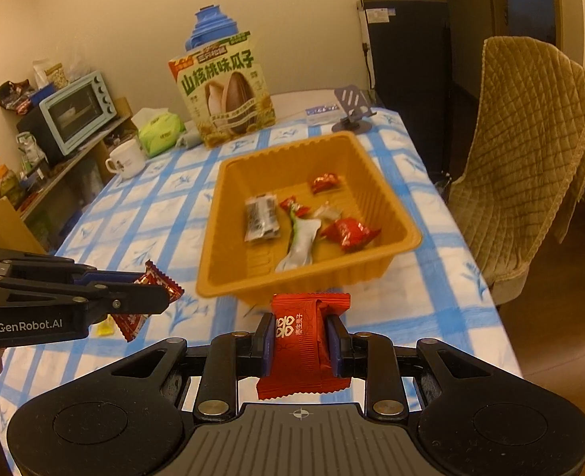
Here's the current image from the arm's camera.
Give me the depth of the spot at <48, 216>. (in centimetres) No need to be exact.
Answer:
117
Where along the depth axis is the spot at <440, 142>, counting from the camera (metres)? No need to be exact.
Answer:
1.03
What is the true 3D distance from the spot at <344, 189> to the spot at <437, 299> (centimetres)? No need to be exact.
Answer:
23
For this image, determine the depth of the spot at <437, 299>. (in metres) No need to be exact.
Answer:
0.28
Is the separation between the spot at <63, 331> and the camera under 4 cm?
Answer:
Nope
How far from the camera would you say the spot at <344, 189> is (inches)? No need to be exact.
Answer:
18
